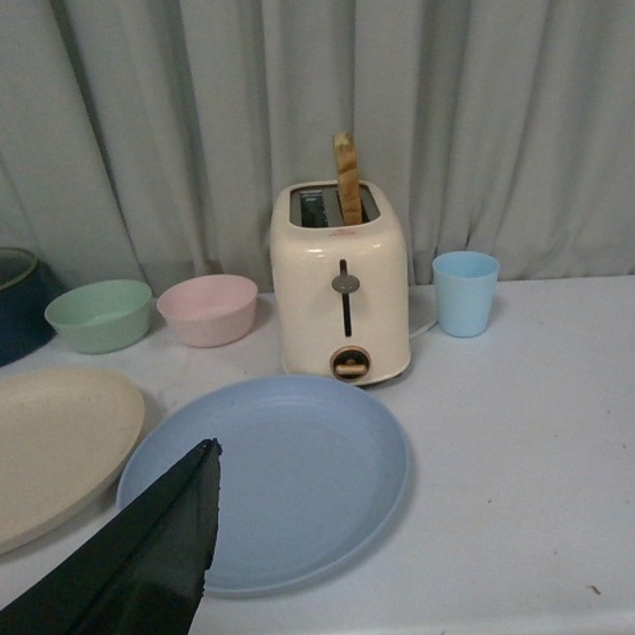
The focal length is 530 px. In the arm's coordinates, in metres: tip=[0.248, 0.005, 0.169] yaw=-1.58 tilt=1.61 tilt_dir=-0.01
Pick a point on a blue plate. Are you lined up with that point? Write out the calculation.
Blue plate: pixel (271, 478)
Where the gripper would land if it went straight down: below the image
Offset right in the image ≈ -0.098 m
Offset up in the image ≈ 0.246 m
Image right, in the arm's axes = (cos(yaw), sin(yaw)) = (cos(-1.58), sin(-1.58)) = (-0.009, -1.000)
Image up, in the arm's axes = (-sin(yaw), cos(yaw)) = (1.000, -0.009)
Move = offset right * image right + offset up * image up = -0.098 * (-0.009, -1.000) + 0.246 * (1.000, -0.009) = (0.247, 0.096) m
Goal = tip + move = (0.248, 0.005) + (0.247, 0.096) = (0.495, 0.101) m
Length of the move = sqrt(0.247^2 + 0.096^2) = 0.265 m
Lined up (within 0.02 m)? 0.265 >= 0.02, so no
